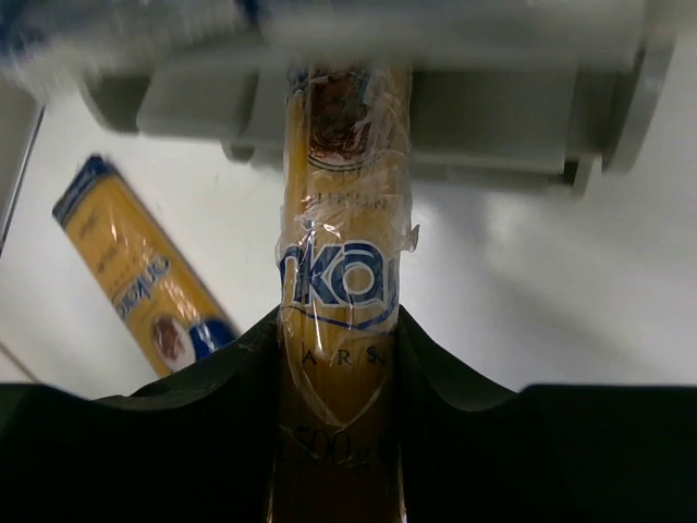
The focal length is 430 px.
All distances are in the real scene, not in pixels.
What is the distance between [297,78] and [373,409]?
9.5 centimetres

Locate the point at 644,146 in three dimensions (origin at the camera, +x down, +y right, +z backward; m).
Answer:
(-0.064, 0.164, -0.242)

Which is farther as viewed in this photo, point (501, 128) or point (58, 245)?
point (58, 245)

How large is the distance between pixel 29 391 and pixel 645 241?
286 millimetres

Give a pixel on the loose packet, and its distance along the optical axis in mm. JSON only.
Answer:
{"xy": [136, 271], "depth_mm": 361}

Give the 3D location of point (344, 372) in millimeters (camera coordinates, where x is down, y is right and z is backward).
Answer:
(29, -3, -108)

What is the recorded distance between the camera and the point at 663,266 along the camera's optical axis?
24.2cm

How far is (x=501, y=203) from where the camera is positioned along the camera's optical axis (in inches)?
10.72

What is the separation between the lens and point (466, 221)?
28.1 cm

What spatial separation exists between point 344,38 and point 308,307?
70mm

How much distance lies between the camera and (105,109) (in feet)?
0.70

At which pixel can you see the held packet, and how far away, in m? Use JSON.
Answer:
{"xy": [343, 284], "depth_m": 0.111}

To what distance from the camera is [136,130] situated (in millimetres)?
228

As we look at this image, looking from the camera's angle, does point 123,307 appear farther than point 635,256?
Yes

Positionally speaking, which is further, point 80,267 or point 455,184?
point 80,267

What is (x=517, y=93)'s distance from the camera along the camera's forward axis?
0.16 meters

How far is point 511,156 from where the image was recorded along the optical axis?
154 millimetres

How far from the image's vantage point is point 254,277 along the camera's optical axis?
34.5 centimetres

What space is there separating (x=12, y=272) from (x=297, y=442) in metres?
0.50
